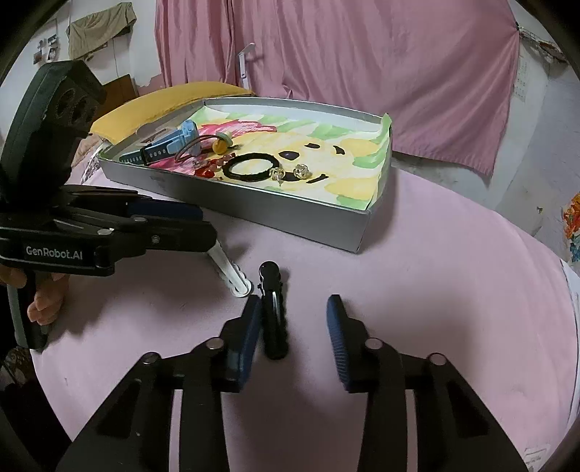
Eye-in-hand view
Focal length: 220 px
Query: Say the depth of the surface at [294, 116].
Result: 32.2 centimetres
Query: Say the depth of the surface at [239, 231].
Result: 16.5 centimetres
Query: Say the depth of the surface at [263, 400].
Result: 9.3 centimetres
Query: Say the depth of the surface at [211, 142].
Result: 24.6 centimetres
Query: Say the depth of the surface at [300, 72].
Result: 102.2 centimetres
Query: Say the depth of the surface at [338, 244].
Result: 15.0 centimetres
